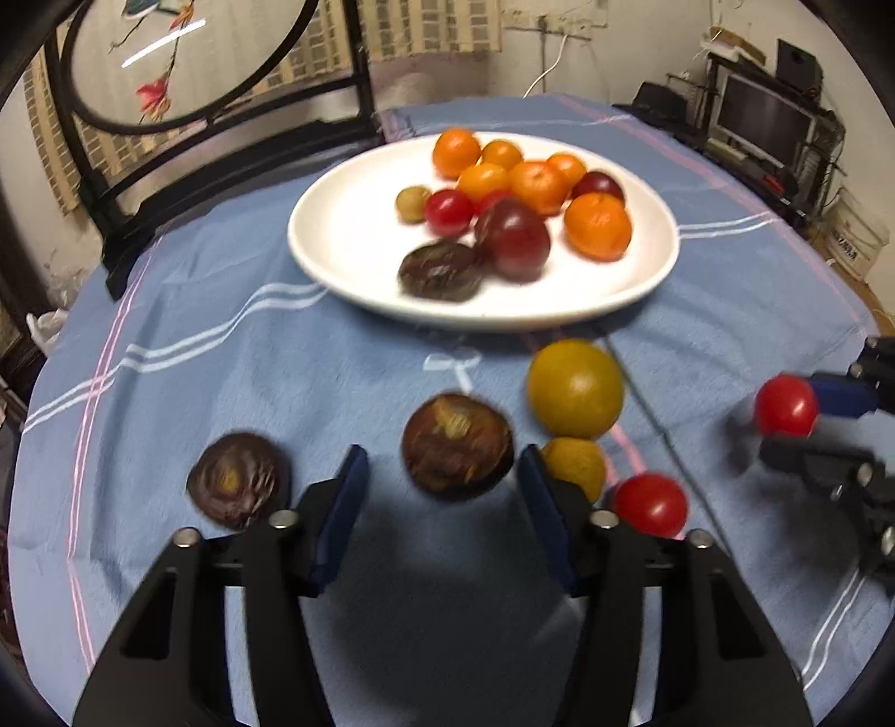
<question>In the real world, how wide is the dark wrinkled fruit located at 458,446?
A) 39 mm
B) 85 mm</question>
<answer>A</answer>
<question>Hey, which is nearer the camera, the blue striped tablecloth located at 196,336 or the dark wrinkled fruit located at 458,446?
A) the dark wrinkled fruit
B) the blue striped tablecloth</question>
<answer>A</answer>
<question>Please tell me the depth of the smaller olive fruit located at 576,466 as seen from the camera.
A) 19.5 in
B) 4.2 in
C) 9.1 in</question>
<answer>B</answer>
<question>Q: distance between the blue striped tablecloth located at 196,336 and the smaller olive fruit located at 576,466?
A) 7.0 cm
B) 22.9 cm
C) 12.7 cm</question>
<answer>B</answer>
